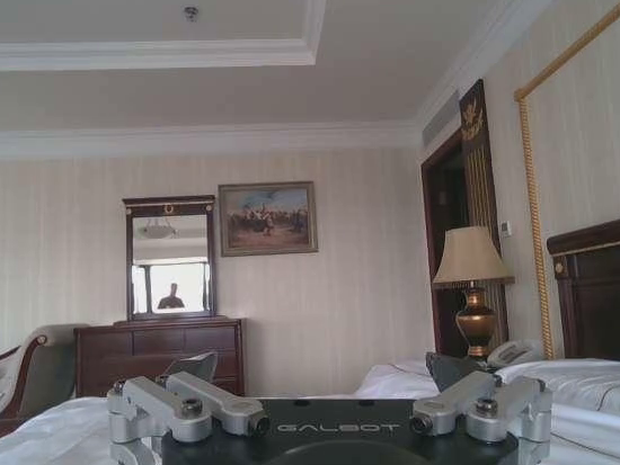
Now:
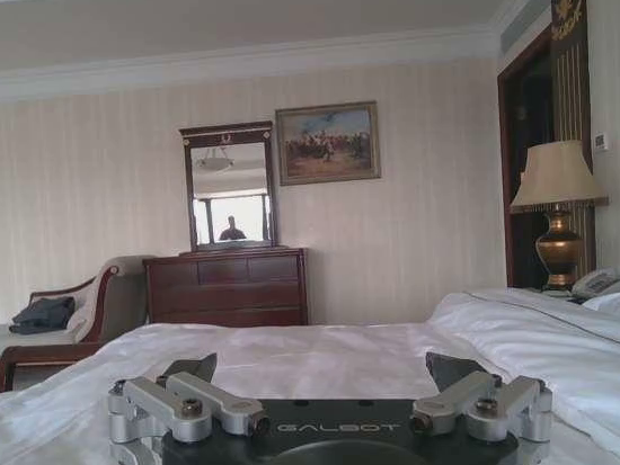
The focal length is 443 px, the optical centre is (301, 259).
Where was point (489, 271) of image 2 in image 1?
[419, 342]
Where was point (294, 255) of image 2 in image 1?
[233, 325]
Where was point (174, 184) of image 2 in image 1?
[113, 252]
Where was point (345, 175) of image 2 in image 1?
[284, 248]
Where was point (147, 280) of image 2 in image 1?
[77, 351]
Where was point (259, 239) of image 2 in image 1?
[198, 308]
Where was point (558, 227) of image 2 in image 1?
[474, 303]
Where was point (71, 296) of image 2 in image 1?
out of view
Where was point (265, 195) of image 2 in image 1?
[206, 263]
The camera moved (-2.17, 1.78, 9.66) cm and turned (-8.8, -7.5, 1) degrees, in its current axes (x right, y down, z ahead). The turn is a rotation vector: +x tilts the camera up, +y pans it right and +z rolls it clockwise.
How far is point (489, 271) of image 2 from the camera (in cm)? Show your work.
Match in image 1: (419, 342)
Lens distortion: small
Corrected for the turn = (419, 342) rotated by (8.8, 7.5, -1) degrees = (482, 272)
Disparity in x = 482 - 489 = -7 px, too small to triangulate
Depth ≈ 347.9 cm
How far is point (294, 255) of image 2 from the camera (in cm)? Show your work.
Match in image 1: (233, 325)
Lens distortion: small
Corrected for the turn = (233, 325) rotated by (8.8, 7.5, -1) degrees = (293, 257)
Disparity in y = 257 - 255 = 2 px, too small to triangulate
Depth ≈ 309.3 cm
